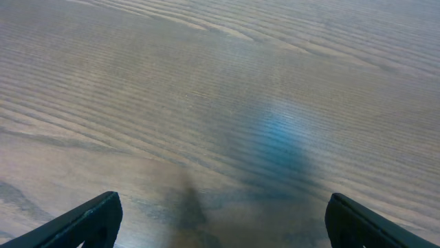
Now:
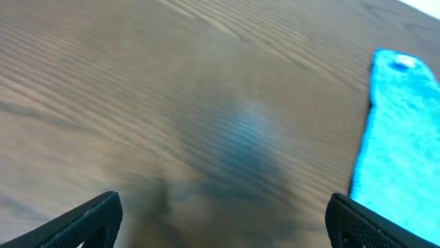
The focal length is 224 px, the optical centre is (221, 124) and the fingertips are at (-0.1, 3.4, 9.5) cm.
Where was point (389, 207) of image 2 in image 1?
out of view
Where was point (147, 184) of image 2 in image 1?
[182, 196]
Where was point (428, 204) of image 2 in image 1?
out of view
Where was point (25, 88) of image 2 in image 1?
[67, 122]
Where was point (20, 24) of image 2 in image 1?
[57, 67]
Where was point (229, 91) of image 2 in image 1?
[250, 94]
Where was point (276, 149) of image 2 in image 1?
[307, 145]
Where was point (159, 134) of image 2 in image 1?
[187, 147]
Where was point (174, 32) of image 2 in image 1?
[189, 47]
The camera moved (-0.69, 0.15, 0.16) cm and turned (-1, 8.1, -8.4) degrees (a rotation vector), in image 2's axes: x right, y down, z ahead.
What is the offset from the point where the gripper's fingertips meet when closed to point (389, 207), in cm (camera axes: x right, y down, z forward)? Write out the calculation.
Same point in image 1: out of view, so can't triangulate
Depth: about 21.9 cm
Right of the camera: about 16.6 cm
Down from the camera: about 8.2 cm
Offset = (right, down, depth) - fingertips = (16.6, 8.2, 21.9) - (-0.1, 3.4, 9.5) = (16.7, 4.8, 12.4) cm
Would the fingertips close on that exact spot? no
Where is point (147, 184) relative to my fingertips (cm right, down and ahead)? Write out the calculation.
Same point in image 1: (182, 196)
Lens distortion: small
With the camera's turn undone = (182, 196) rotated by (1, -8.1, 8.4) degrees = (138, 185)
Shift in x = 138 - 147 = -9 px, too small to triangulate
Depth: about 17.3 cm
Right of the camera = (x - centre x) * depth / focal length = (147 - 221) * 17.3 / 224 = -5.7 cm
Down from the camera = (y - centre y) * depth / focal length = (184 - 124) * 17.3 / 224 = 4.6 cm
Offset = (right, down, depth) - fingertips = (-5.7, 4.6, 17.3) - (-0.1, 3.4, 9.5) = (-5.6, 1.2, 7.8) cm
Would the fingertips close on that exact spot? no
